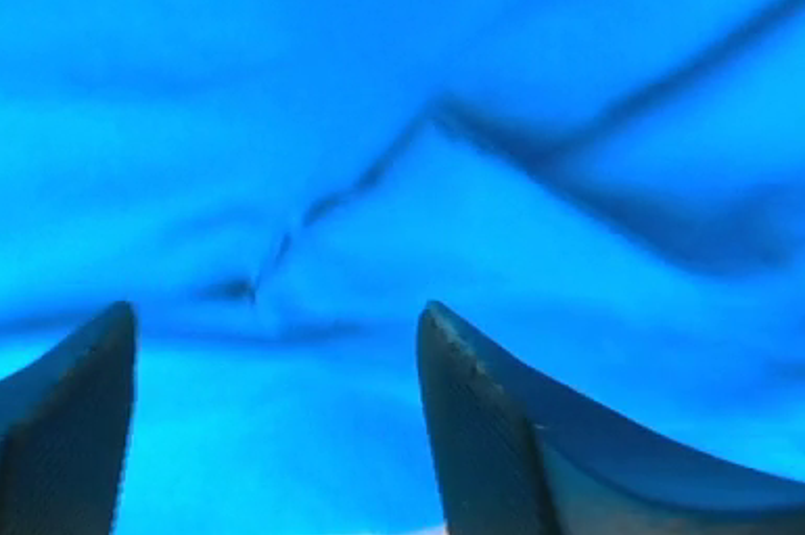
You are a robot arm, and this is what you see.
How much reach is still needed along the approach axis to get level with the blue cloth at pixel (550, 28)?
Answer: around 7.3 cm
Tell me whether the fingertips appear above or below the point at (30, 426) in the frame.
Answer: above
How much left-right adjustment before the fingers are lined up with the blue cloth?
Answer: right 6.3 cm
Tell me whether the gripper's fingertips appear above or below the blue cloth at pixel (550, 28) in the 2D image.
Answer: below
